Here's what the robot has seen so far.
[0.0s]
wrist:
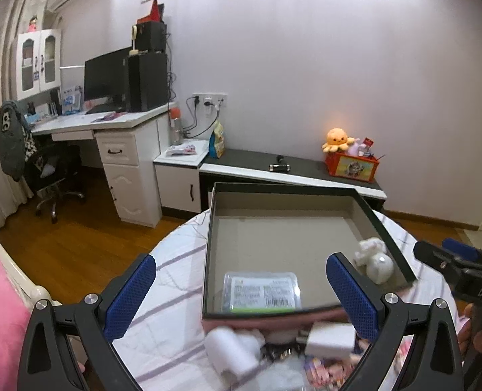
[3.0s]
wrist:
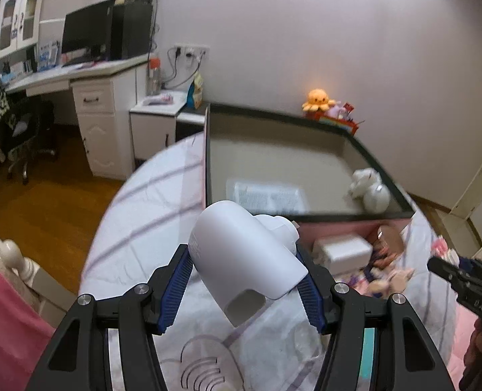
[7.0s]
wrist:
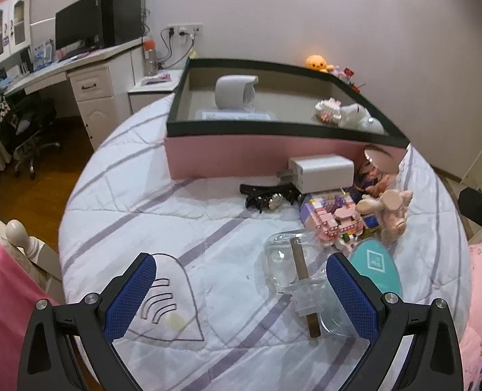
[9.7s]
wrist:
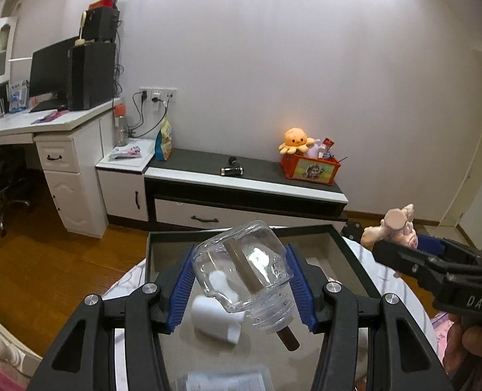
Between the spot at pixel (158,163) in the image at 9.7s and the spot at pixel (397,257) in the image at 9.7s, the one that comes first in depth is the spot at pixel (397,257) in the image at 9.7s.
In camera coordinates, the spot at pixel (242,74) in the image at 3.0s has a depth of 117.6 centimeters.
